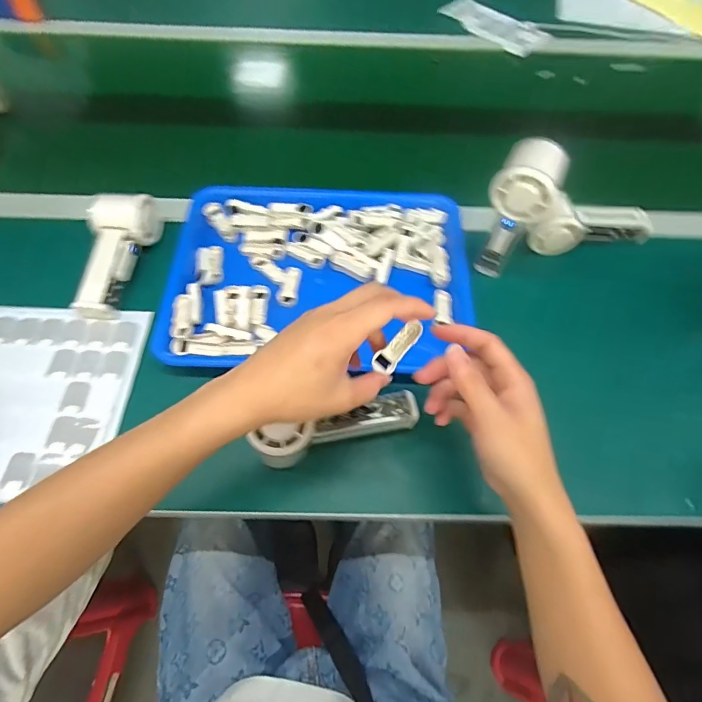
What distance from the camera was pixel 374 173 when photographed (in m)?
0.788

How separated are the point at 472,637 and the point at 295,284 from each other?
0.950 metres

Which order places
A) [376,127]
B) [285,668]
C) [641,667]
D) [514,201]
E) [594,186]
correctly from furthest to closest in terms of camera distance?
1. [376,127]
2. [594,186]
3. [285,668]
4. [514,201]
5. [641,667]

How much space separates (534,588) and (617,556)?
34.2cm

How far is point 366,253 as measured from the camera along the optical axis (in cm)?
49.9

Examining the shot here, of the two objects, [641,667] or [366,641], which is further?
[366,641]

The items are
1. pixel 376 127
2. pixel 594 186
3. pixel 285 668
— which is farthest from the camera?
pixel 376 127

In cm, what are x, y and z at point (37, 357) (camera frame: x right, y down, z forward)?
(-33.1, 0.7, 44.3)

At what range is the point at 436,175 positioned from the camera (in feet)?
2.509

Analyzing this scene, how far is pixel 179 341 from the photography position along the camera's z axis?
0.436 meters

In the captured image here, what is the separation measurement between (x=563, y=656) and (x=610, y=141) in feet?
2.252

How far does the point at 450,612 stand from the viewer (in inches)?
39.76

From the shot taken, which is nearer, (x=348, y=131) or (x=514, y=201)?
(x=514, y=201)

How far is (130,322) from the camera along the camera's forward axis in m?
0.468

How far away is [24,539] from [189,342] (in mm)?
238

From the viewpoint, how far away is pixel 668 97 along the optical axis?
2.221 ft

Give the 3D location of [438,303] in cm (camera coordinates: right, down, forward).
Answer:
(9.9, -5.4, 48.1)

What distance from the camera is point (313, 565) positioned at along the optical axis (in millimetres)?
848

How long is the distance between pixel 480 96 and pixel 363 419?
0.629m

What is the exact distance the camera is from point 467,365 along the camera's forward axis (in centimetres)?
29.5

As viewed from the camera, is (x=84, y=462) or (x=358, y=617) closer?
(x=84, y=462)

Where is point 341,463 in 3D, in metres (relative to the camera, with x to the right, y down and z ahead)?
(-0.010, 0.118, 0.439)

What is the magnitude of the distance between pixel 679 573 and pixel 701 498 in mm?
102
